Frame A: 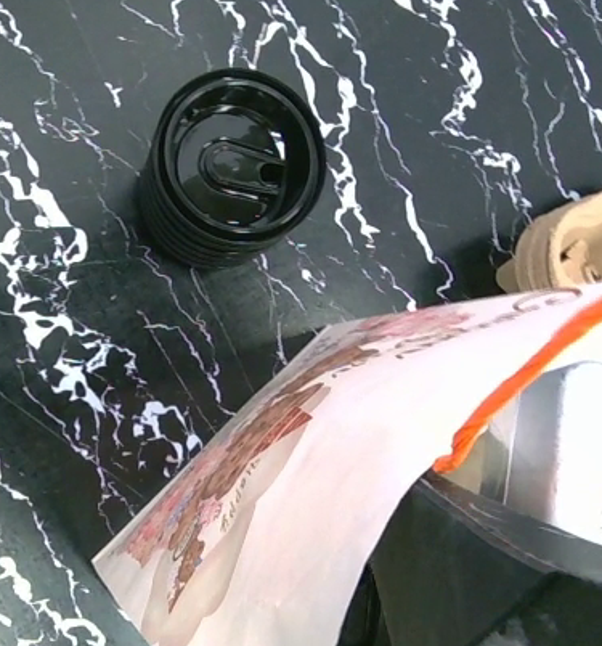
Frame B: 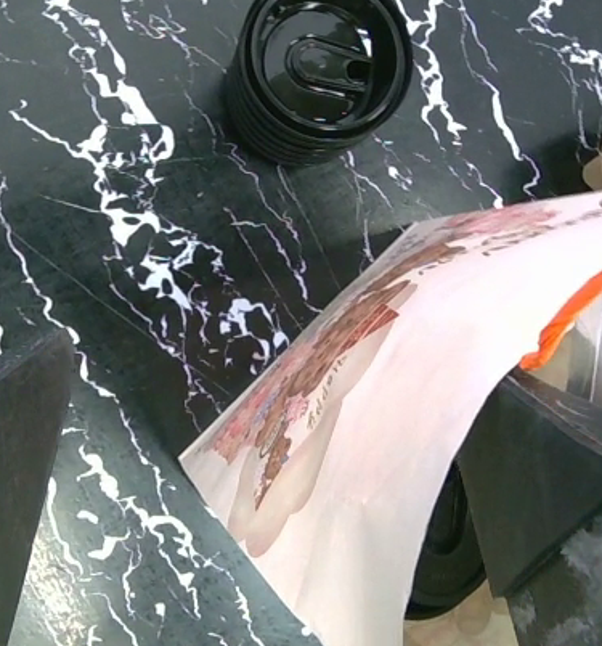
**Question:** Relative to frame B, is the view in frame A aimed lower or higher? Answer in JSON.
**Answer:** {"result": "higher"}

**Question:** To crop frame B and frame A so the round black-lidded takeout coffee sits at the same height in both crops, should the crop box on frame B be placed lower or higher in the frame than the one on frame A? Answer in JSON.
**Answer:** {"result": "higher"}

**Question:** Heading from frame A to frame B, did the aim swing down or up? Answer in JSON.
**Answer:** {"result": "down"}

